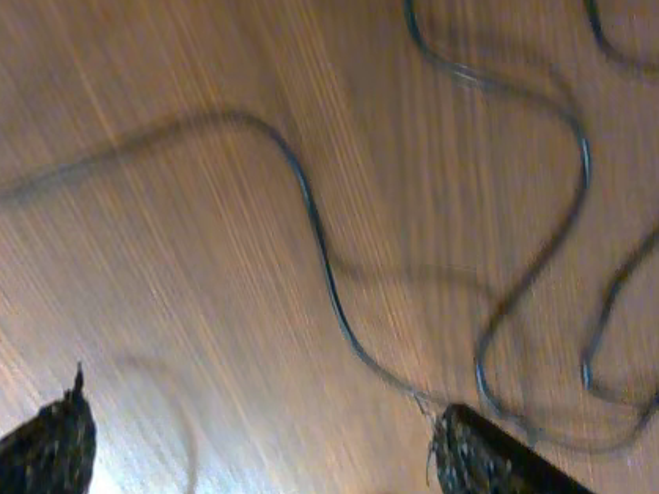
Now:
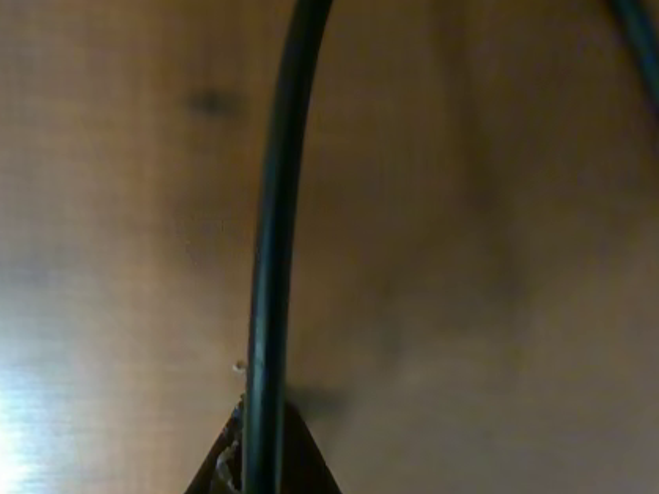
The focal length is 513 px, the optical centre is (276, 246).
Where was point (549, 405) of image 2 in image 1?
[107, 231]
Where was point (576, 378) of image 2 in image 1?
[109, 212]
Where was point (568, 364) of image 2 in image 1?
[98, 206]
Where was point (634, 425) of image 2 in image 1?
[173, 227]
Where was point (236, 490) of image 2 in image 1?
on the gripper
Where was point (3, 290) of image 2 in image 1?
out of view
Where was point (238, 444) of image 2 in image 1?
on the gripper
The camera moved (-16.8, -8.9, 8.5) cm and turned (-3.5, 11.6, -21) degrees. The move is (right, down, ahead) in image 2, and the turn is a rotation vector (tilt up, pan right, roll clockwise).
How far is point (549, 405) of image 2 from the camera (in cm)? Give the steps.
In image 1: (107, 231)
Lens distortion: small
With the camera's turn undone = (107, 231) rotated by (3.5, -11.6, 21) degrees = (7, 112)
Parallax in x = 7 - 549 = -542 px
Pixels from centre = 7 - 276 = -269 px
Depth = (focal length * move right - pixels from centre * move ahead) / parallax = (513 * (-16.8) - (-269) * 8.5) / (-542) = (-8618.4 - (-2286.5)) / (-542) = -6331.9 / (-542) = 11.7 cm
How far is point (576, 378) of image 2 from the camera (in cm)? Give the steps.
In image 1: (109, 212)
Lens distortion: small
With the camera's turn undone = (109, 212) rotated by (3.5, -11.6, 21) degrees = (17, 93)
Parallax in x = 17 - 576 = -559 px
Pixels from centre = 17 - 276 = -259 px
Depth = (focal length * move right - pixels from centre * move ahead) / parallax = (513 * (-16.8) - (-259) * 8.5) / (-559) = (-8618.4 - (-2201.5)) / (-559) = -6416.9 / (-559) = 11.5 cm
